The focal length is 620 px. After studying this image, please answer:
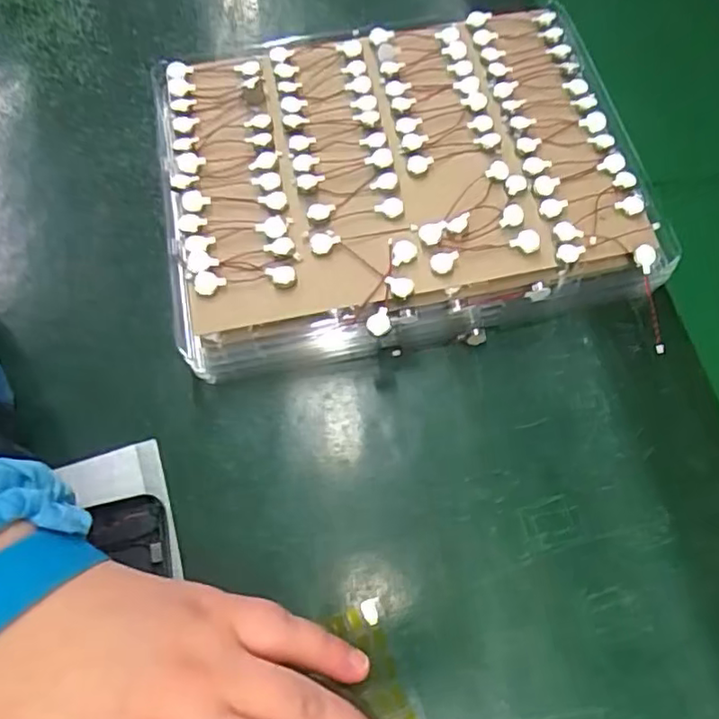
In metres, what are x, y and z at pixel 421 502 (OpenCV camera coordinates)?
(0.026, 0.059, 0.252)

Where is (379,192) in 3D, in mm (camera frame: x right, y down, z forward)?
(9, -74, 277)

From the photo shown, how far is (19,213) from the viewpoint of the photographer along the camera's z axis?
1.044 feet

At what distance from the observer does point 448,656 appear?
227mm

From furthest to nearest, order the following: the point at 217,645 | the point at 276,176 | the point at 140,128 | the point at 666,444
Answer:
the point at 140,128 → the point at 276,176 → the point at 666,444 → the point at 217,645

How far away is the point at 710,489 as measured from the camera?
0.797ft

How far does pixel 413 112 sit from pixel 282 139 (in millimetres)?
63

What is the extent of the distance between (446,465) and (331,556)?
6.0 centimetres

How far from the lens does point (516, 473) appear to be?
9.99 inches

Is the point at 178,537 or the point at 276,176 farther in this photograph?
the point at 276,176

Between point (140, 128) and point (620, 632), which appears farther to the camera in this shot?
point (140, 128)

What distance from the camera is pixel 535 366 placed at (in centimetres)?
27.4

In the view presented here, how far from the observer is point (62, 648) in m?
0.182

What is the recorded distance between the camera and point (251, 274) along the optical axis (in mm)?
263

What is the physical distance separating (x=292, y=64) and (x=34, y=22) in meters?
0.172

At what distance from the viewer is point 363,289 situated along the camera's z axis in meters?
0.257

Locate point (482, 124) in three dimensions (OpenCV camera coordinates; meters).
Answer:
(0.058, -0.109, 0.287)

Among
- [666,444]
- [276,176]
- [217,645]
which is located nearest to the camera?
[217,645]

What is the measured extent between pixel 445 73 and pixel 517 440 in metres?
0.180

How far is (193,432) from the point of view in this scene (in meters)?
0.267

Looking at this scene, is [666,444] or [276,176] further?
[276,176]

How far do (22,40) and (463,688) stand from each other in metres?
0.401

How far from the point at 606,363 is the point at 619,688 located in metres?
0.129
